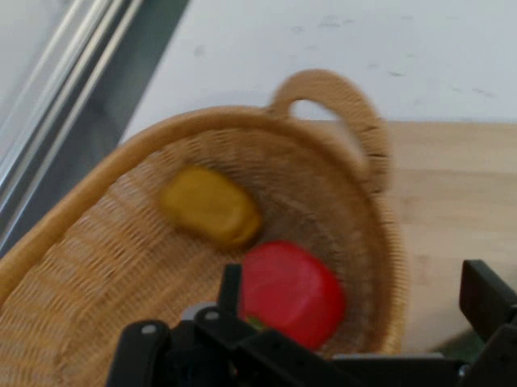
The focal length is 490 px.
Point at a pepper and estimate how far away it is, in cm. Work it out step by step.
Pixel: (202, 201)
Opposite edges: (168, 184), (259, 229)
Apparent size = √((259 − 168)² + (229 − 184)²) = 102 px
Real size ≈ 8.5 cm
Distance = focal length × real size / apparent size = 490 × 8.5 / 102 = 40.8 cm
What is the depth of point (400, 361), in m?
0.110
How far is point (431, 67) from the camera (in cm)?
45.3
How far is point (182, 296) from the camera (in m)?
0.410
